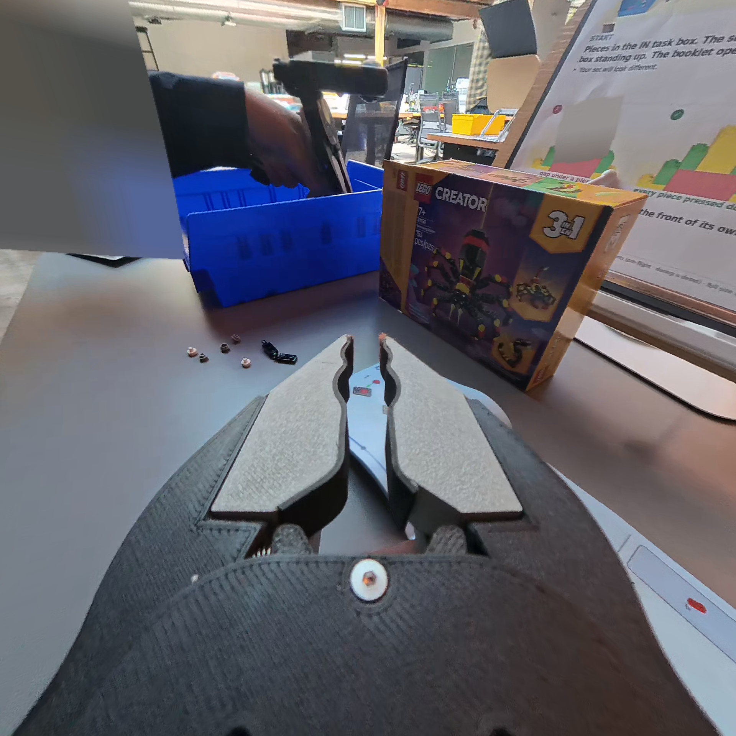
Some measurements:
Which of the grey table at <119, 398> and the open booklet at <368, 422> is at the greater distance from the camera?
grey table

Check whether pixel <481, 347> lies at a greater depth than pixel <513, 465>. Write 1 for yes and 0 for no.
1

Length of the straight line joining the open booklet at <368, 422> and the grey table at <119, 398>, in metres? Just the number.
0.201

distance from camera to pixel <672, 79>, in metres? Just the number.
0.215

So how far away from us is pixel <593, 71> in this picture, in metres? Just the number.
0.248

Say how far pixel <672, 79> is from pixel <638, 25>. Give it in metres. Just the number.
0.056

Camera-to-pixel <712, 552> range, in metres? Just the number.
0.165

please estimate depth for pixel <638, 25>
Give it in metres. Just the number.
0.228

